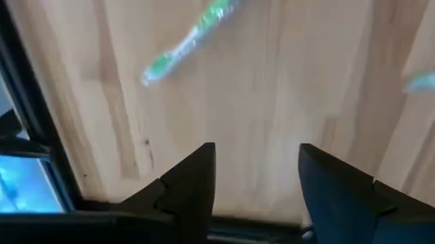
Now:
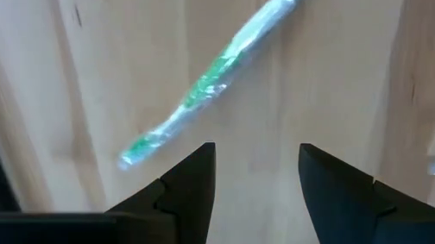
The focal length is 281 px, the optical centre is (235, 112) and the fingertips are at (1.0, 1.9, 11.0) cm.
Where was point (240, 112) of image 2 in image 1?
[244, 33]
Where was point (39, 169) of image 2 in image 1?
[70, 89]
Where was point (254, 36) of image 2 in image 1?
out of view
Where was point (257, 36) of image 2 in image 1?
out of view
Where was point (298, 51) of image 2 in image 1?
out of view
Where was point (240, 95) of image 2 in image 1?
[245, 16]
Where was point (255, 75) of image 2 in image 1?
out of view
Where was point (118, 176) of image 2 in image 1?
[140, 93]
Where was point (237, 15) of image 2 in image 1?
out of view
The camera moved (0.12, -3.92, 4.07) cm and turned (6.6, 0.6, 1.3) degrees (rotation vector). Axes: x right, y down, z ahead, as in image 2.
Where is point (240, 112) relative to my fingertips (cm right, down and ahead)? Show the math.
In image 1: (244, 33)
Lens distortion: small
With the camera's turn undone = (244, 33) rotated by (-6.6, -0.6, -1.3) degrees = (239, 67)
Shift in y = 67 − 112 = -45 px
Pixels from centre = 67 − 112 = -45 px
Depth = (focal length × move down − pixels from centre × move ahead) ÷ shift = (281 × (-3.92) − (-45) × 4.07) ÷ (-45) = (-1101.52 − (-183.15)) ÷ (-45) = -918.37 ÷ (-45) = 20.4 cm
Right of the camera = (x − centre x) × depth ÷ focal length = (240 − 235) × 20.4 ÷ 281 = 0.4 cm
Down from the camera = (y − centre y) × depth ÷ focal length = (112 − 112) × 20.4 ÷ 281 = 0.0 cm
Offset = (right, down, depth) − fingertips = (0.4, 0.0, 20.4) − (1.0, 1.9, 11.0) = (-0.6, -1.9, 9.4) cm
Between the fingers? no
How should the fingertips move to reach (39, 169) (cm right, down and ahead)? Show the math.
In image 1: (70, 89)
Lens distortion: small
With the camera's turn undone = (70, 89) rotated by (-6.6, -0.6, -1.3) degrees = (66, 125)
Shift in y = 125 − 169 = -44 px
Pixels from centre = 125 − 112 = 13 px
Depth = (focal length × move down − pixels from centre × move ahead) ÷ shift = (281 × (-3.92) − 13 × 4.07) ÷ (-44) = (-1101.52 − 52.91) ÷ (-44) = -1154.43 ÷ (-44) = 26.2 cm
Right of the camera ≈ -18.6 cm
Down from the camera ≈ 5.4 cm
Offset = (right, down, depth) − fingertips = (-18.6, 5.4, 26.2) − (1.0, 1.9, 11.0) = (-19.6, 3.5, 15.2) cm
Between the fingers? no
